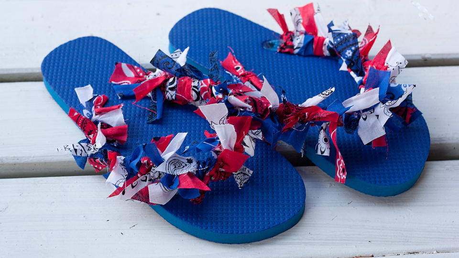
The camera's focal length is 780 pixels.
Operator: How long is the blue flip flop @ (224, 197)? In inches, please. Number only.
Robot: 9.2
Operator: Find the depth of the blue flip flop @ (224, 197). In inches, please. Number only.
Robot: 23.7
Operator: Find the distance between the white fabric strip @ (362, 100) and the camera. In inches, please. Number only.
Robot: 24.0
